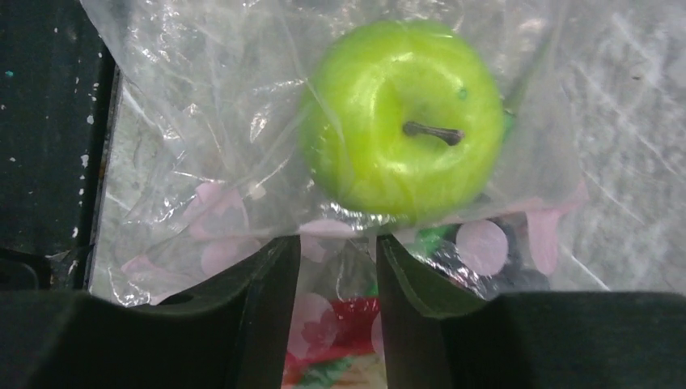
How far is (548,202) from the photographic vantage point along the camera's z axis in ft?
0.66

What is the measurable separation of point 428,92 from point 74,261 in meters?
0.20

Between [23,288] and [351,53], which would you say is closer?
[351,53]

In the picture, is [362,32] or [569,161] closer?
[362,32]

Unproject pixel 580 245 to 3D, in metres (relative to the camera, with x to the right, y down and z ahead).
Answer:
(0.139, 0.032, 0.210)

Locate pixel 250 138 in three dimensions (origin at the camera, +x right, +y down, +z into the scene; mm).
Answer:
(-50, -27, 176)

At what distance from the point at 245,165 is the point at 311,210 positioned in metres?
0.04

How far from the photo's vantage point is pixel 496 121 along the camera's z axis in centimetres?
12.7

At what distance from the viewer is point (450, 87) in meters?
0.12

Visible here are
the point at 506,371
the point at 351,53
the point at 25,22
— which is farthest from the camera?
the point at 25,22

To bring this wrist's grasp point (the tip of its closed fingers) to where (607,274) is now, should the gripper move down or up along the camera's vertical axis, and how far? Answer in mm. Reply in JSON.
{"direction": "down", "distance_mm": 32}

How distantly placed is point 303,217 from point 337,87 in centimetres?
8.4

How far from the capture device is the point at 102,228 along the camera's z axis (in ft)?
0.59

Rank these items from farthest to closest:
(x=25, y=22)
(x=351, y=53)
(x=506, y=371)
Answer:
(x=25, y=22), (x=351, y=53), (x=506, y=371)

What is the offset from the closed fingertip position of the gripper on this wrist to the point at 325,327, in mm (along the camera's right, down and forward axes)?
(-5, 42, 9)

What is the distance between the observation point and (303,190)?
7.26 inches

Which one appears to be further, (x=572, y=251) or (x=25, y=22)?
(x=572, y=251)

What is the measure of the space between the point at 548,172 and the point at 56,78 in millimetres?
253

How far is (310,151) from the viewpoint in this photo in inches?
5.18

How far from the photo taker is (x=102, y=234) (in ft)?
0.59

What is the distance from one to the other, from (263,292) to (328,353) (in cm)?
8.5

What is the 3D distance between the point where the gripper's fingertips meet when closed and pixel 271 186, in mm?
53

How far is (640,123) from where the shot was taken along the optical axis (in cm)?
19.4

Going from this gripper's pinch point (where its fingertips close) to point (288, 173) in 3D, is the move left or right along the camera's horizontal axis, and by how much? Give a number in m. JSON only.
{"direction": "left", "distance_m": 0.026}

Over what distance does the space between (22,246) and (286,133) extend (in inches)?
5.76

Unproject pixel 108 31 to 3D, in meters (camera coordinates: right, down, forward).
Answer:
(-0.110, -0.074, 0.159)

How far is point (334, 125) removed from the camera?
4.82 inches
